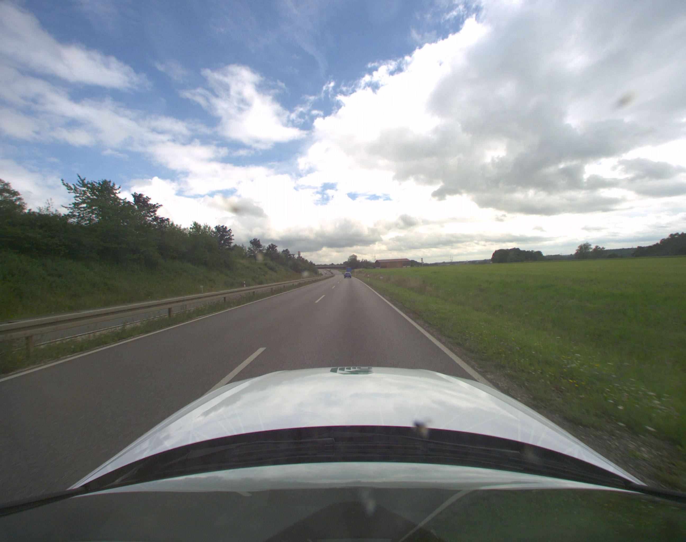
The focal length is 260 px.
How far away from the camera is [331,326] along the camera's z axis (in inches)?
283

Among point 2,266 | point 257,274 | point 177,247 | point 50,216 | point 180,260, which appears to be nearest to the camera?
point 2,266

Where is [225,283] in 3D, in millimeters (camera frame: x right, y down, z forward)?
(-19085, 2230, 40214)

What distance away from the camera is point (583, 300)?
8.15 m

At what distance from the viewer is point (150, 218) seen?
3575 cm

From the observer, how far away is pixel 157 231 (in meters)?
33.6

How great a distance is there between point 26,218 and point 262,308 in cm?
2543

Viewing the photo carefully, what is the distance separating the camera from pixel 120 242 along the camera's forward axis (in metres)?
26.3

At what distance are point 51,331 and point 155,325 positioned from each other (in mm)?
3217

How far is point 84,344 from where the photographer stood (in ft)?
19.2

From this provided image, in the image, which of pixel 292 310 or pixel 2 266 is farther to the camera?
pixel 2 266

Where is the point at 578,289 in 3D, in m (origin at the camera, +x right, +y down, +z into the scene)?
(8.08, 0.70, 8.99)

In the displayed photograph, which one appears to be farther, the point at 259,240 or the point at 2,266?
the point at 259,240

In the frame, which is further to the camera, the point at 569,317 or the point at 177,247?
the point at 177,247

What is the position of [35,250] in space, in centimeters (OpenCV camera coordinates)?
(-2436, -149, 2003)

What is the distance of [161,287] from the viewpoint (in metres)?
28.1

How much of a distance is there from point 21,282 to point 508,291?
29.9 meters

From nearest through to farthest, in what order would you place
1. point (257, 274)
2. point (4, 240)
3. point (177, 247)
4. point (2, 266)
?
1. point (2, 266)
2. point (4, 240)
3. point (177, 247)
4. point (257, 274)

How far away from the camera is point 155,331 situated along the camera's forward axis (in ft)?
23.9

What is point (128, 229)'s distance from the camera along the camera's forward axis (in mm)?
25441

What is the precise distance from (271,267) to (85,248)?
56.5 metres

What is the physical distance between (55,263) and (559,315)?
33.4 meters

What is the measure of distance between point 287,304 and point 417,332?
25.4 ft
